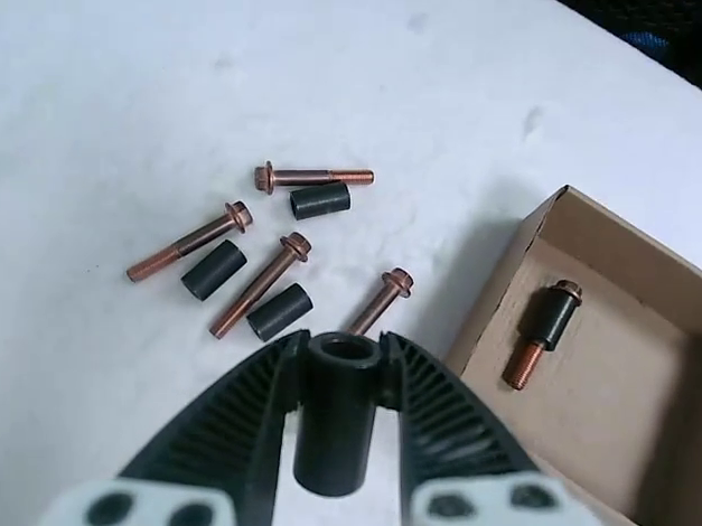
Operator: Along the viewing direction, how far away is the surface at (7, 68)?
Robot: 31.4 centimeters
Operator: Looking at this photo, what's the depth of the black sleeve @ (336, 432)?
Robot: 12.2 centimeters
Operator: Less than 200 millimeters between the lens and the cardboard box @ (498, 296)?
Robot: no
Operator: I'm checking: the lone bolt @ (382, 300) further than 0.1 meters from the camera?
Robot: yes
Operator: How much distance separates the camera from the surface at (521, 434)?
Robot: 29.1 centimeters
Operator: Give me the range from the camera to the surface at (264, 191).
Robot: 31.5 centimeters
